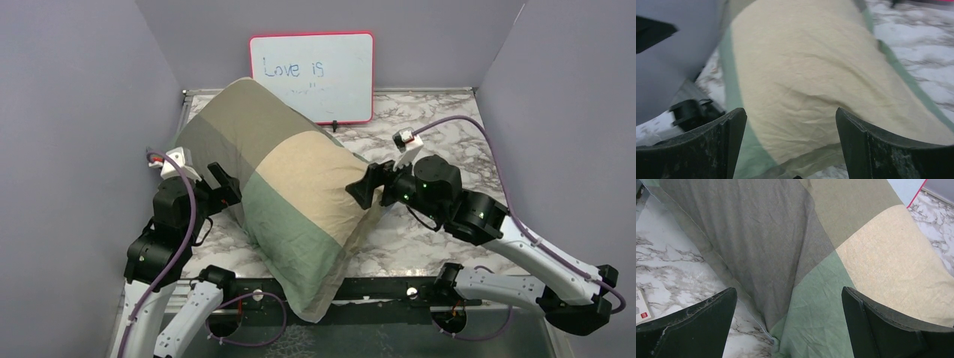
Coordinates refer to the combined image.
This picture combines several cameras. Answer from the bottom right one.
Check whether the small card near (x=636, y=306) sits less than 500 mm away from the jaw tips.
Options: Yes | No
Yes
